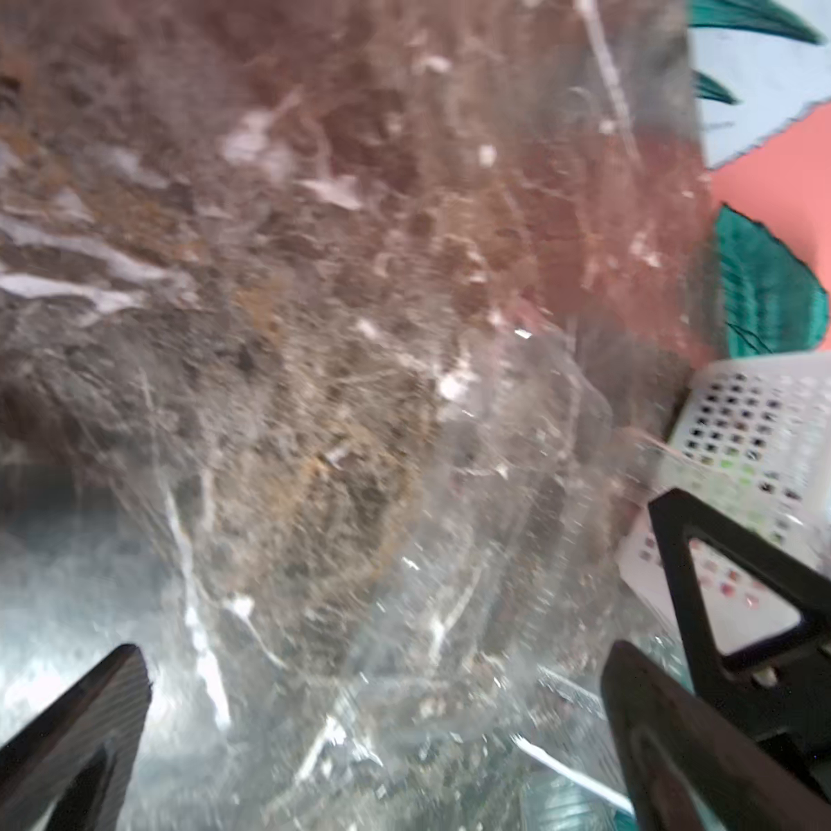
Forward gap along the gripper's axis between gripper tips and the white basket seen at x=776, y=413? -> Around 23.9cm
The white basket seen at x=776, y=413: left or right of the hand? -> Right
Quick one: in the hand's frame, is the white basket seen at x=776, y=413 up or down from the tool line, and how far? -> Down: 7.3cm
